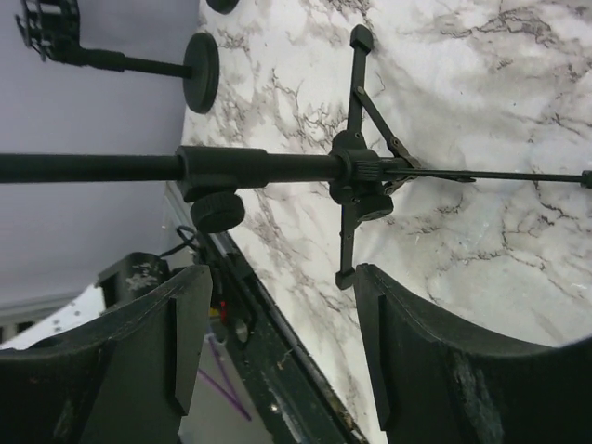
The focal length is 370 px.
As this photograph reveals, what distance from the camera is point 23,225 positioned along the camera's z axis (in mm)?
629

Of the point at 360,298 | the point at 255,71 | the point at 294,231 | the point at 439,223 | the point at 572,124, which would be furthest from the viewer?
the point at 255,71

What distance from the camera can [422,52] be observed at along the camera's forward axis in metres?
0.232

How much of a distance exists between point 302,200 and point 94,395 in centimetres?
29.5

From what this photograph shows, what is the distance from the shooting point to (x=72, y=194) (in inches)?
25.27

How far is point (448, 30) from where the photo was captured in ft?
0.708

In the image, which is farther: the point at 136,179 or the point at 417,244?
the point at 417,244

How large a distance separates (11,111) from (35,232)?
0.728ft

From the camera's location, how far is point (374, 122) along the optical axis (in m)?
0.235

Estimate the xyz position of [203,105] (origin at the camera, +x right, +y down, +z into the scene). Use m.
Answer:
(-0.130, -0.163, 0.511)

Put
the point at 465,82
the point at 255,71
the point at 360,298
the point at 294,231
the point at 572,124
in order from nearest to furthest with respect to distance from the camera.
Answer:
the point at 360,298 < the point at 572,124 < the point at 465,82 < the point at 294,231 < the point at 255,71

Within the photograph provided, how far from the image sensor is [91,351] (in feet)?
0.211

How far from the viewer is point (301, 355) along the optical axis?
0.380 m

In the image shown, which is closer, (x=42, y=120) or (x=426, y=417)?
(x=426, y=417)

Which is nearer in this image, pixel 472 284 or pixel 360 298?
pixel 360 298

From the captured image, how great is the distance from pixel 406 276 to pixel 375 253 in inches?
1.25

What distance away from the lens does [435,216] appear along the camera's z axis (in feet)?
0.762

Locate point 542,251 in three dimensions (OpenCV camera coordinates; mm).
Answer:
(125, 15, 183)

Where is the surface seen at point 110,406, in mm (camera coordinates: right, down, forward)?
(-35, 34, 67)

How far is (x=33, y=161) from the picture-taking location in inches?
4.95

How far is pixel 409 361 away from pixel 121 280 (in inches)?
16.90

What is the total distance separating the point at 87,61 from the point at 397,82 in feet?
1.279

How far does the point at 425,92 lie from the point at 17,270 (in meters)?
0.759
